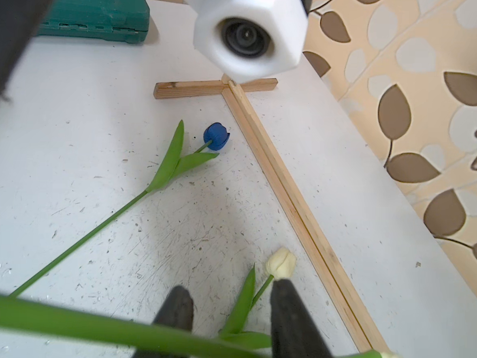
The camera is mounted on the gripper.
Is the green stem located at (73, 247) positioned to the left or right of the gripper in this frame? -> Left.
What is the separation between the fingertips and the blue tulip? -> About 34.0 centimetres.
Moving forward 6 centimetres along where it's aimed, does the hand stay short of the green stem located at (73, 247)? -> Yes
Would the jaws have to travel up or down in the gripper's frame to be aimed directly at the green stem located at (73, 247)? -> Down.
